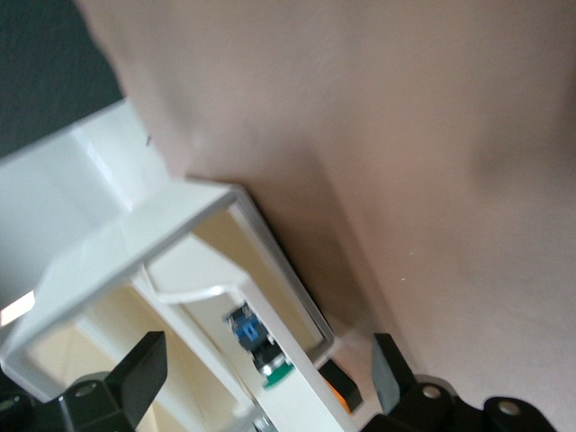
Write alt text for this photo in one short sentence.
A tilted, slightly blurry view past two black gripper jaws of a white container with a small blue, black and green object, beside a plain pinkish-brown surface.

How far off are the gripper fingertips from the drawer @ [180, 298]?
It's 0.132 m.

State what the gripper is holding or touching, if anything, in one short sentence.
The gripper's jaws are open and do not appear to be holding anything.

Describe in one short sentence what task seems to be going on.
The robot seems to be reaching toward a white container, perhaps to open or close it or to handle something in it.

